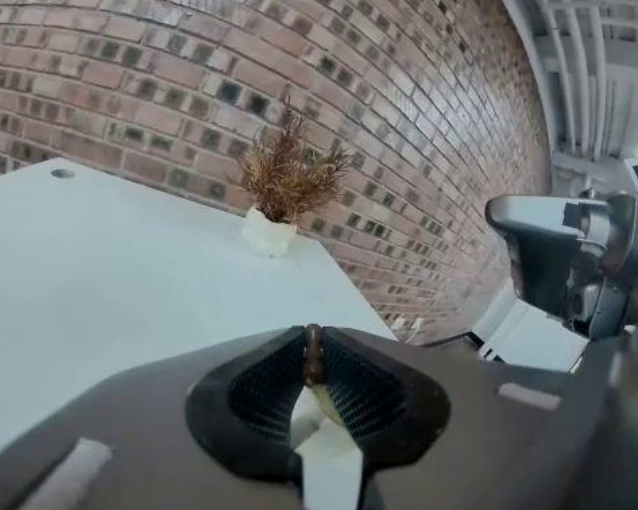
[request] Taking 130 centimetres as the threshold, is the surface at x=314, y=154 beyond it from the camera?
A. Yes B. No
[reply] B.
[request] Could you tell me how far apart the surface at x=323, y=193 and the surface at x=479, y=207 really are?
A. 33.4 centimetres B. 213.4 centimetres C. 115.0 centimetres D. 62.0 centimetres
[reply] C.
[request] Seen from the camera, which is farther off, the surface at x=455, y=69 or the surface at x=165, y=108?
A. the surface at x=165, y=108 B. the surface at x=455, y=69
[reply] B.
[request] The surface at x=314, y=154 is how far from the surface at x=372, y=88?
A. 17.5 centimetres B. 27.3 centimetres
[reply] B.
[request] The surface at x=479, y=207 is how far from the camera?
A. 68.0 centimetres B. 101.2 centimetres C. 150.4 centimetres
[reply] B.
